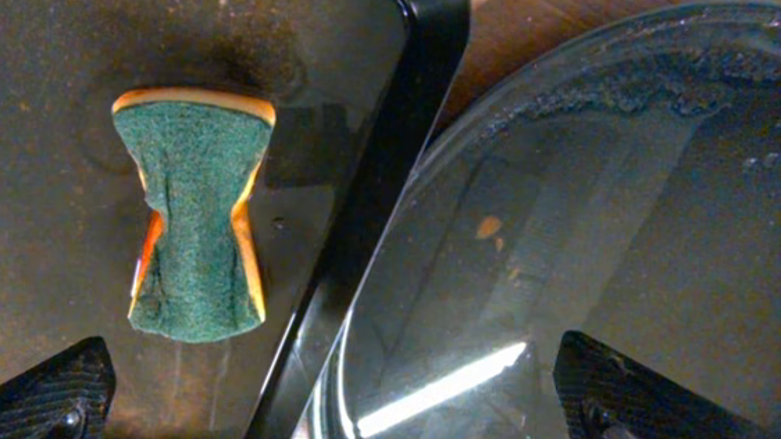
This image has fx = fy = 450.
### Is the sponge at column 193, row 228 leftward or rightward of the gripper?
left

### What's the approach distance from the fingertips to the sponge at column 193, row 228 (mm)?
69 millimetres

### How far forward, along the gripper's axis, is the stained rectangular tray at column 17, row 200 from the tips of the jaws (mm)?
90 millimetres

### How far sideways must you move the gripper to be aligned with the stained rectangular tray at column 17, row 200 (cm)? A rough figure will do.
left by 13 centimetres

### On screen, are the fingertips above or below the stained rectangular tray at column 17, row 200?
below

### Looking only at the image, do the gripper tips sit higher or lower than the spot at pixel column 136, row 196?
lower

